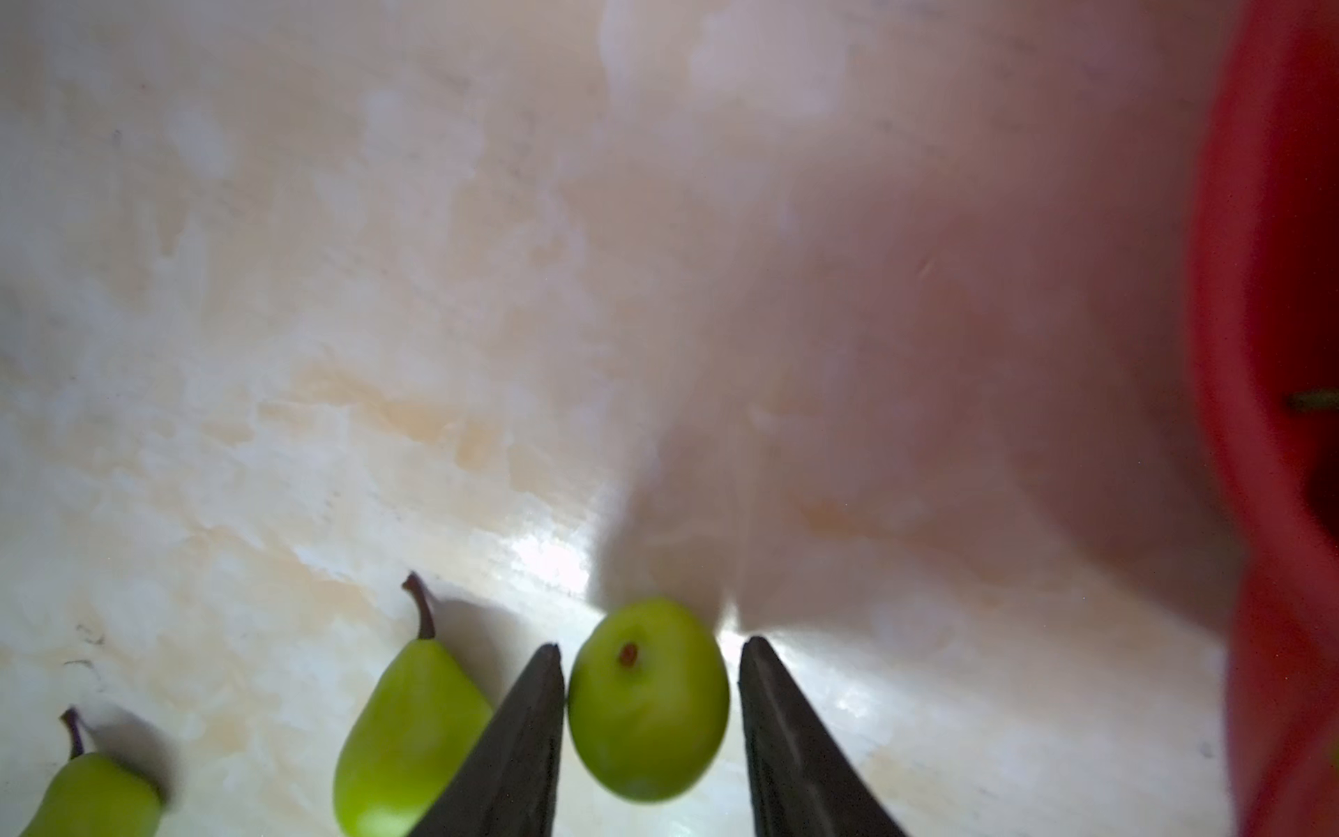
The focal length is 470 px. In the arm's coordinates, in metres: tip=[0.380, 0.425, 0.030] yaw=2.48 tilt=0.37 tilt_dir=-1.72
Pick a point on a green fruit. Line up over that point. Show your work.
Green fruit: pixel (648, 692)
Where the gripper would land: (649, 667)
Offset right in the picture ≈ 0.002 m
Offset up in the picture ≈ 0.003 m
Picture right, in the arm's axes = (cos(yaw), sin(yaw)) = (cos(2.48), sin(2.48)) = (-0.789, 0.614)
Picture up, in the arm's axes = (-sin(yaw), cos(yaw)) = (-0.614, -0.789)
Move = offset right · picture right + offset up · picture up = 0.002 · (-0.789, 0.614) + 0.003 · (-0.614, -0.789) = (-0.003, -0.001) m
Target = tip + move = (0.380, 0.425) + (-0.003, -0.001) = (0.377, 0.424) m
Distance to move = √((-0.003)² + (-0.001)²) = 0.003 m
Already lined up (within 0.02 m)? 0.003 < 0.02, so yes
